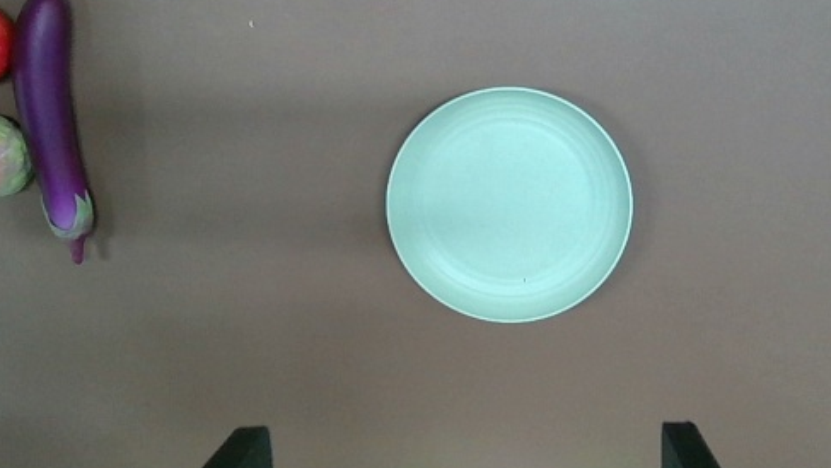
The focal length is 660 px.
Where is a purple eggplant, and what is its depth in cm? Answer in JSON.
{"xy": [41, 31], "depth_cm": 56.4}
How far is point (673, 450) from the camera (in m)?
0.137
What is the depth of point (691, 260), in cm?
64.0
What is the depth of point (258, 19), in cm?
59.0
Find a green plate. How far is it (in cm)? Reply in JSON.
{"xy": [509, 197], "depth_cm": 62.0}
